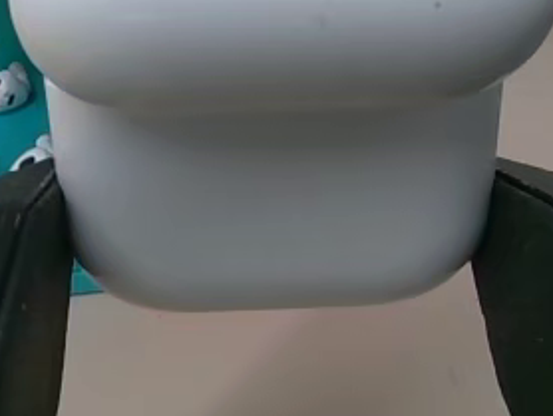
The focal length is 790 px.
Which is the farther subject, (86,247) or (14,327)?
(86,247)

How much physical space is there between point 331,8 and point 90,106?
0.027m

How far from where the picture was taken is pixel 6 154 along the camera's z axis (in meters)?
0.245

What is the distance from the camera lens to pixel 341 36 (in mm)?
68

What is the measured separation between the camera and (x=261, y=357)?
172 millimetres

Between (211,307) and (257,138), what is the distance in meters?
0.022

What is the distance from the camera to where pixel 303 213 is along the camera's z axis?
0.086 metres

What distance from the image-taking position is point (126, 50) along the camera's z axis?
6.6cm

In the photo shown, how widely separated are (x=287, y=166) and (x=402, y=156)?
0.47 inches

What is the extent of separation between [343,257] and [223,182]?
0.65 inches

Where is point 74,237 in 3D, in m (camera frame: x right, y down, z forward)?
(-0.023, 0.003, 0.089)

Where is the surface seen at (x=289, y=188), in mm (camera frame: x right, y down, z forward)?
(1, -2, 84)

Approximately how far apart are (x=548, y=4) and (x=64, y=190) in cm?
5.3

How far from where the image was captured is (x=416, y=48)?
69 mm

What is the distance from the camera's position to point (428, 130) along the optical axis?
0.082 m

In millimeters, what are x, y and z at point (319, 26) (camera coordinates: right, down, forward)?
(4, -16, 67)

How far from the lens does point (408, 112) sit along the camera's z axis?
0.080 m

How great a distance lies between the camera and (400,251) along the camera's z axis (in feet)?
0.293
